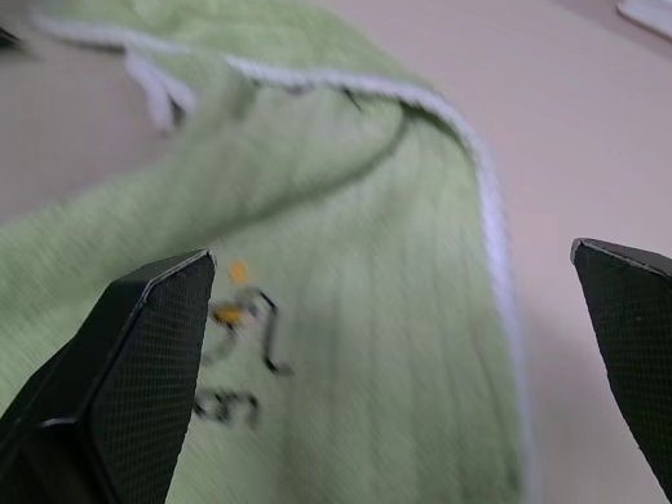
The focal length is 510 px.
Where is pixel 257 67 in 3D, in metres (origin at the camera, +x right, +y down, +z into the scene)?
(-0.040, -0.096, 0.262)

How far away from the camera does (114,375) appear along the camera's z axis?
62 millimetres

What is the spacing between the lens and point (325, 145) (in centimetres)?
22.8

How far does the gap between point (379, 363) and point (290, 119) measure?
0.128m

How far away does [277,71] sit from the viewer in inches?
10.22

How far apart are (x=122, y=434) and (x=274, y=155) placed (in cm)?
16.3

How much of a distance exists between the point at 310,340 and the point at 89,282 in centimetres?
7.2

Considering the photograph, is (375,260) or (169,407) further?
(375,260)

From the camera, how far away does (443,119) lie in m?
0.246

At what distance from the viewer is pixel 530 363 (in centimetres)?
16.6

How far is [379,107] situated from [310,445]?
0.564 feet

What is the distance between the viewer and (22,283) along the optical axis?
159mm

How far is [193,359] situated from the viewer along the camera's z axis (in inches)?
3.53

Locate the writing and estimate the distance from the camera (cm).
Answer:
(225, 405), 14.4 cm

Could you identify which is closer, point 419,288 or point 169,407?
point 169,407

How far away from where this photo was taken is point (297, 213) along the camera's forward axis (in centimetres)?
19.7

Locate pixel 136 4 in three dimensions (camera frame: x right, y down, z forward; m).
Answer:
(-0.122, -0.152, 0.307)

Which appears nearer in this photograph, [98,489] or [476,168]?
[98,489]
